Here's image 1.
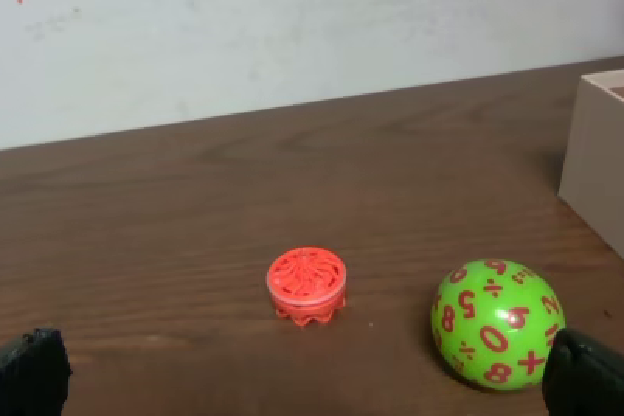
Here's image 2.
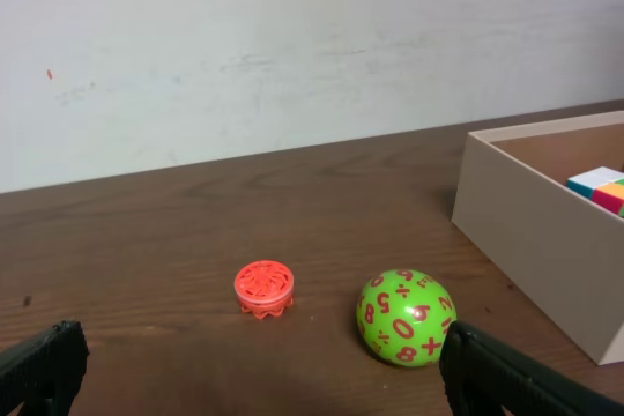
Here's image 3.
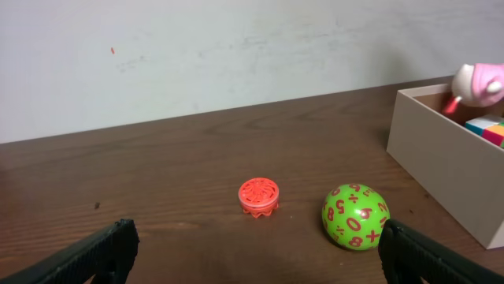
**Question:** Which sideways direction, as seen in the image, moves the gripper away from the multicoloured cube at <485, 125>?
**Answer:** Left.

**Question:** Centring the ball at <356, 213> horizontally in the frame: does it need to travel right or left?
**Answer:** Left.

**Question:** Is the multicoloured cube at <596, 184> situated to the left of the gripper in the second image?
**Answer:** Nope.

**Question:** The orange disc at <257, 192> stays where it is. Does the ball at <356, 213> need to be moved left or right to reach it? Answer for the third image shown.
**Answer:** Left.

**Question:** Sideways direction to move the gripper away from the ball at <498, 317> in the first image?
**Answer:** Left.

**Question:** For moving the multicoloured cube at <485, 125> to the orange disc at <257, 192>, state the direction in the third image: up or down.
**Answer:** Down.

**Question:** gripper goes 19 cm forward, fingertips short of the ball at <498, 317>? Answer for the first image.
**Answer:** Nope.

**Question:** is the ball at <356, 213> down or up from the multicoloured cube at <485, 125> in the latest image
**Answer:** Down.

